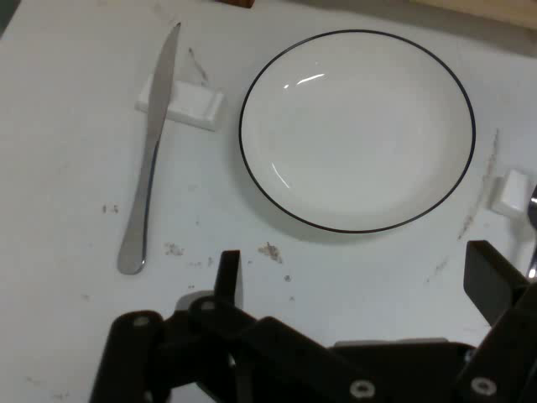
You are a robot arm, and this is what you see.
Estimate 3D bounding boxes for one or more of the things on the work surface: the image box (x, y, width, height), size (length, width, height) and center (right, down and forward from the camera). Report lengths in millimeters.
1. white plate: [239, 30, 236, 203]; [180, 167, 34]; [70, -57, 415] mm

